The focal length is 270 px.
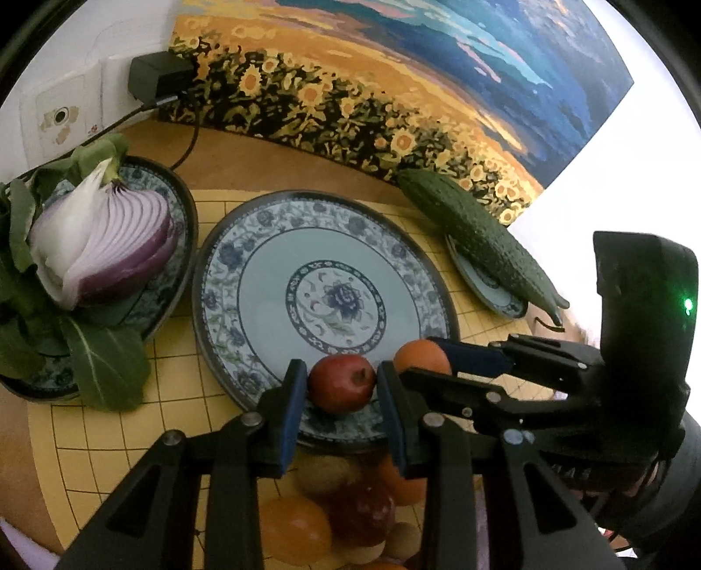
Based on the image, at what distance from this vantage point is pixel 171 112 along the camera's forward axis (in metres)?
0.195

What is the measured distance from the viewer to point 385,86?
196mm

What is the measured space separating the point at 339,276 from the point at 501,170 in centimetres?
26.3

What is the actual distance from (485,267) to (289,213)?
0.679 ft

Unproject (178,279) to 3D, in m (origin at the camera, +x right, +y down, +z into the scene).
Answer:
(-0.081, -0.010, 0.118)

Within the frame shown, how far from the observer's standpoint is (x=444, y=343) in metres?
0.150

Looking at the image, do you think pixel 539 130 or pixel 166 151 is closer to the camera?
pixel 166 151

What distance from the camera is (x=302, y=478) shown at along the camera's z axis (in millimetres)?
99

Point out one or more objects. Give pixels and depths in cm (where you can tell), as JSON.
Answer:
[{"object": "small red apple", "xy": [341, 384], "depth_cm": 11.1}, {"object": "large patterned plate", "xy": [219, 281], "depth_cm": 13.3}, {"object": "halved red onion", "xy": [105, 246]}]

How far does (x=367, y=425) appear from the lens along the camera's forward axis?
0.419ft

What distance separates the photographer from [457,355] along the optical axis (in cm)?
14.7

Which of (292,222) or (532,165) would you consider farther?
(532,165)

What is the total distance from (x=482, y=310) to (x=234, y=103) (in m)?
0.328

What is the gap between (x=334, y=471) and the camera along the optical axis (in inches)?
3.97

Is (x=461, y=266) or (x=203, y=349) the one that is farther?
(x=461, y=266)

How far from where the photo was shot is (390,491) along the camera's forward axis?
100mm

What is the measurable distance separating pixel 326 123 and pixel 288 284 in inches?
7.36

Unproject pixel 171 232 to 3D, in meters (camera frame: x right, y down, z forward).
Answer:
(-0.073, -0.029, 0.097)
